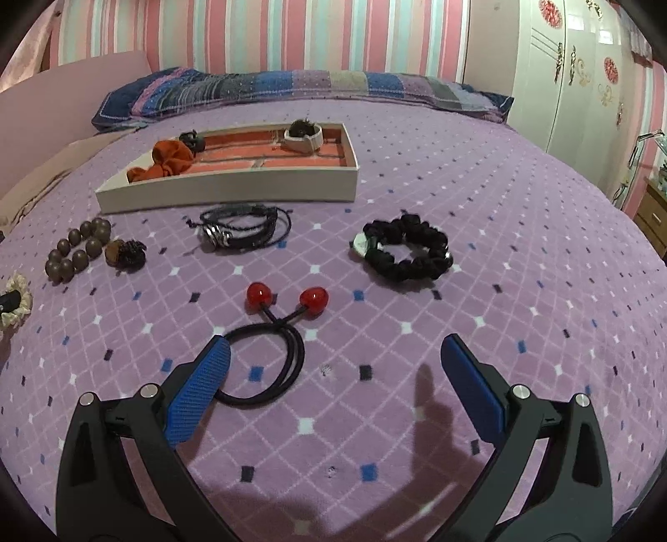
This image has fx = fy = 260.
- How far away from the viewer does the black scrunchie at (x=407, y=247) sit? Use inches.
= 7.6
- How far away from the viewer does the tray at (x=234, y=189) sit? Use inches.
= 9.2
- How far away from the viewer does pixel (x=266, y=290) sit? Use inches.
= 5.7
